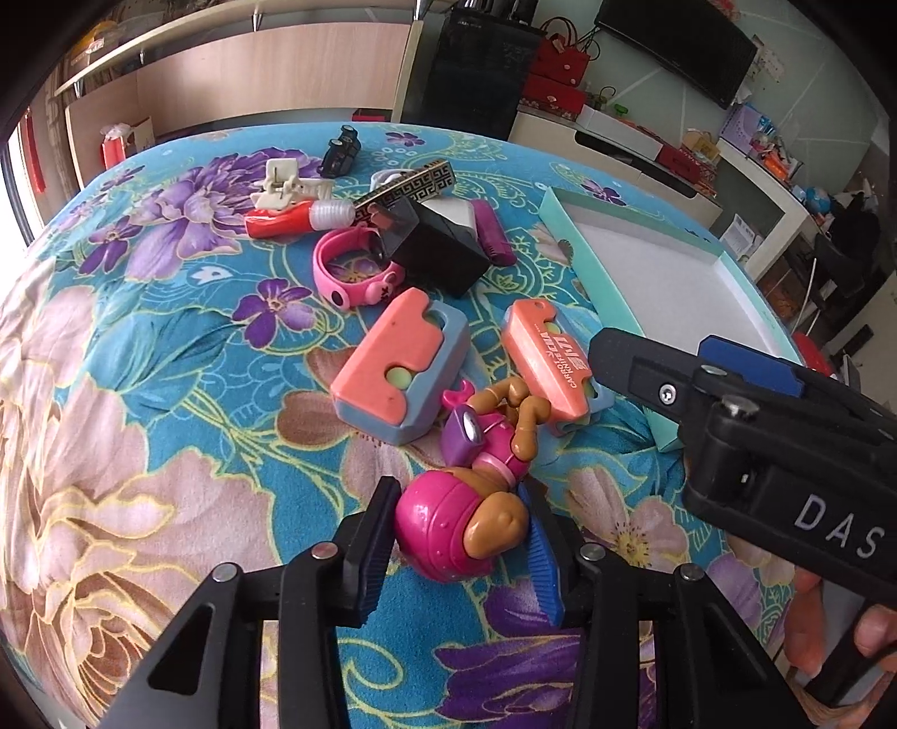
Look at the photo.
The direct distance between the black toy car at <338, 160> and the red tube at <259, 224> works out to 0.106 m.
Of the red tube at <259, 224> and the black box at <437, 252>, the red tube is less tall.
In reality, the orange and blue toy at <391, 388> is 0.040 m wide.
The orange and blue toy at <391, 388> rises 0.018 m from the bed.
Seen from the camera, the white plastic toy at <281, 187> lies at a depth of 0.163 m.
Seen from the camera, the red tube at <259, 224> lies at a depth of 0.171 m.
